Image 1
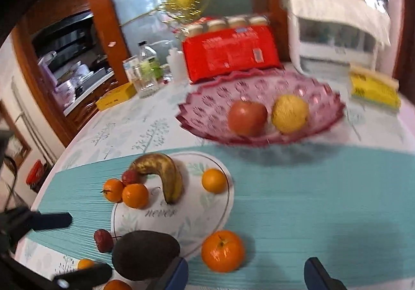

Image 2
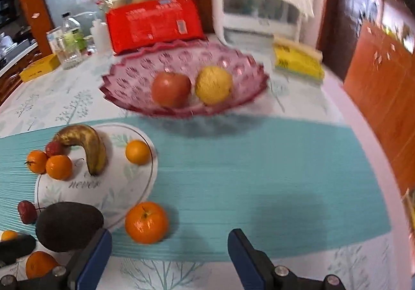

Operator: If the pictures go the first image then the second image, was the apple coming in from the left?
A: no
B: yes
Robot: A
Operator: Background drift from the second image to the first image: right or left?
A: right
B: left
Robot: A
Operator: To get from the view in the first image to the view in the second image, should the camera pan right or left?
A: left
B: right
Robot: B
